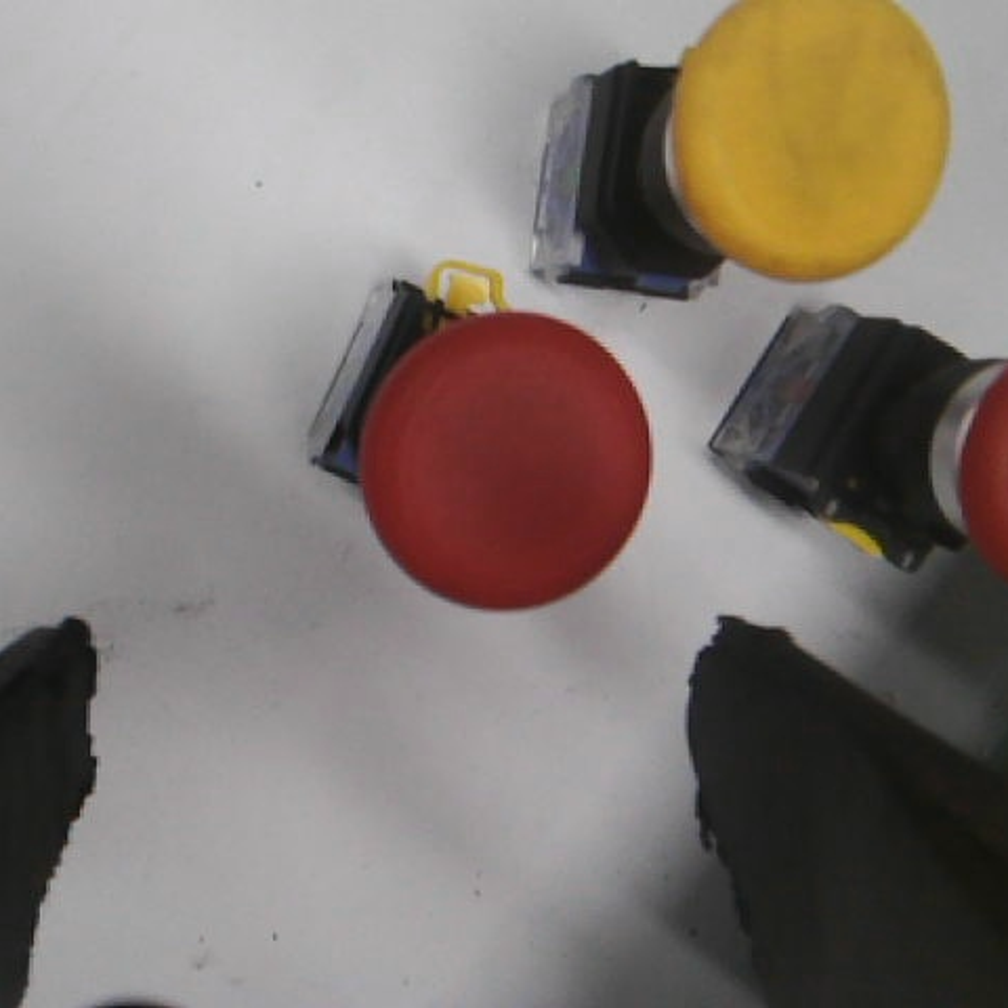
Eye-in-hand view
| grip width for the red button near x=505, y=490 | 3.8 cm |
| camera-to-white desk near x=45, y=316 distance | 19.0 cm |
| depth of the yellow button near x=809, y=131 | 13.4 cm |
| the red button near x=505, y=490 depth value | 13.1 cm |
